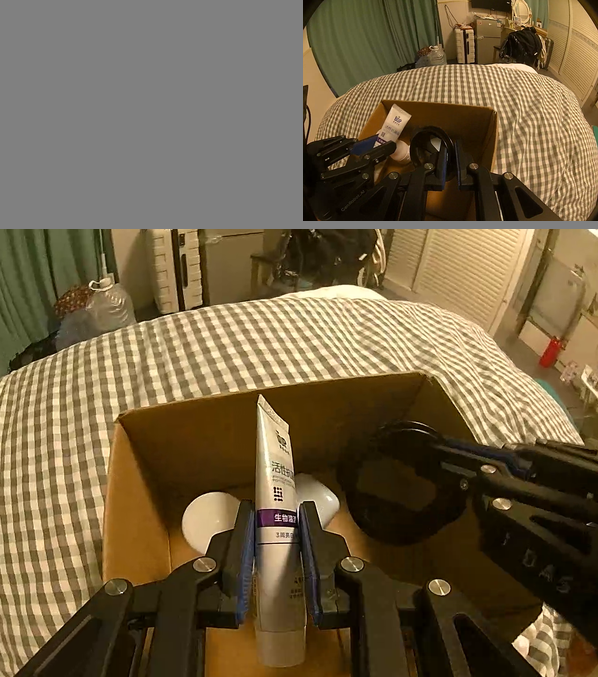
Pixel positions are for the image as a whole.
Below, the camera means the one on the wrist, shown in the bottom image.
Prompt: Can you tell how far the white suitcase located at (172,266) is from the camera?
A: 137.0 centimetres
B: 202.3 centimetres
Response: A

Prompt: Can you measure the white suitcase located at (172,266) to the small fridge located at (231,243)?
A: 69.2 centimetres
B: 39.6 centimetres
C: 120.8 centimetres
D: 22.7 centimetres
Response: B

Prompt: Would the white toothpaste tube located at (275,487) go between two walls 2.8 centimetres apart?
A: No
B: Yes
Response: B

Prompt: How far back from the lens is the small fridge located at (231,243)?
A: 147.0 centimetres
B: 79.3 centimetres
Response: A

